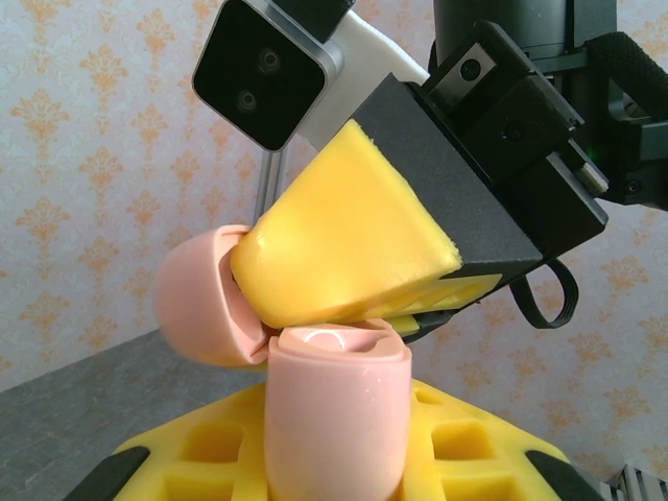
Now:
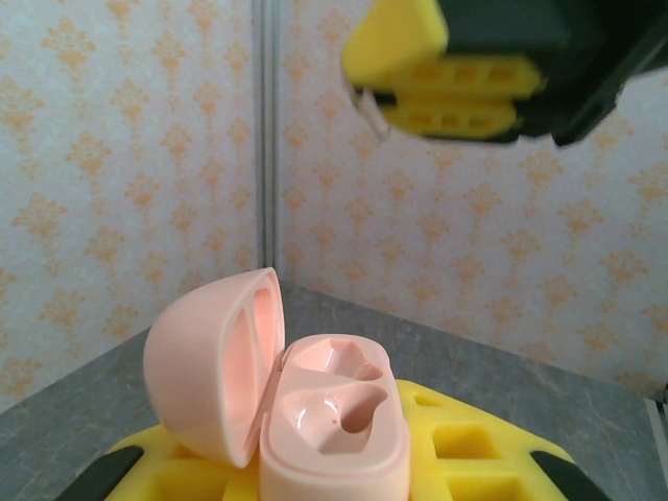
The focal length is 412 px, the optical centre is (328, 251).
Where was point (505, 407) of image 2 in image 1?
hidden
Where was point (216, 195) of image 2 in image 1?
[214, 223]
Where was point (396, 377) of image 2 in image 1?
hidden
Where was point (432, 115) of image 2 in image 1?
moved
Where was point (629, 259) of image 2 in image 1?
[596, 341]
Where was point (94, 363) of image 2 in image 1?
[64, 370]
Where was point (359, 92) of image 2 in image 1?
moved
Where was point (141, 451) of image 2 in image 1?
on the gripper
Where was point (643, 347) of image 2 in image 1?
[603, 429]
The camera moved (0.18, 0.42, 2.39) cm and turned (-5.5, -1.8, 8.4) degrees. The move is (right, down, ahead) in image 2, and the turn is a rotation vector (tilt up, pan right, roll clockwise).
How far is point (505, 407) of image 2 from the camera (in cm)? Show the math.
In image 1: hidden, so can't triangulate
Depth by eye: about 54.0 cm
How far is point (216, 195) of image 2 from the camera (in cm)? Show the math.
In image 1: (214, 223)
Lens distortion: small
With the camera's turn undone = (214, 223) rotated by (5.5, 1.8, -8.4) degrees = (221, 200)
Parallax in x = 221 - 216 = 5 px, too small to triangulate
Depth by eye: about 73.5 cm
